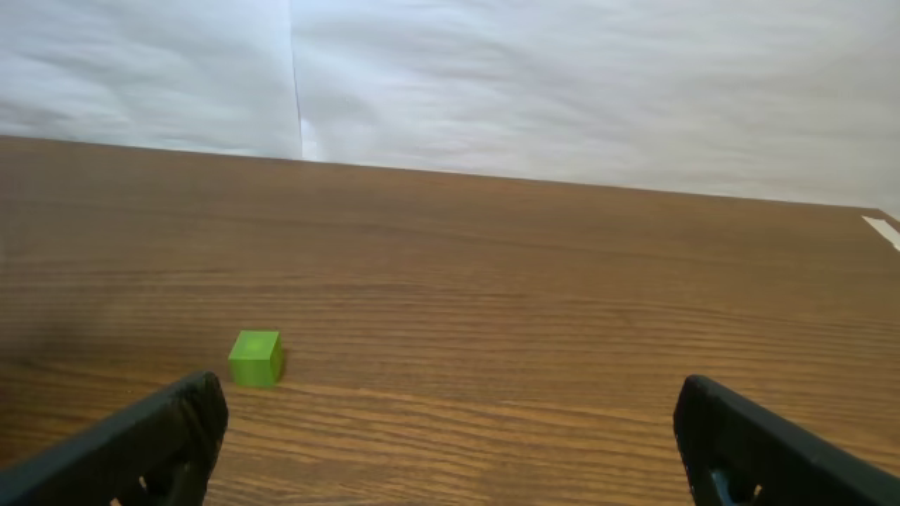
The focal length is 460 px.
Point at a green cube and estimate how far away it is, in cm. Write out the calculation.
Position in the image: (258, 357)
Opposite edges: (256, 331), (256, 385)
Size in pixels = 385 - 331 = 54 px
True size ≈ 3.7 cm
Depth = focal length · true size / size in pixels = 460 · 3.7 / 54 = 31.5 cm
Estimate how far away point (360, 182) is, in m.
0.592
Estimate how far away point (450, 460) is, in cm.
27.2
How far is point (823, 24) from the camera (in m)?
0.513
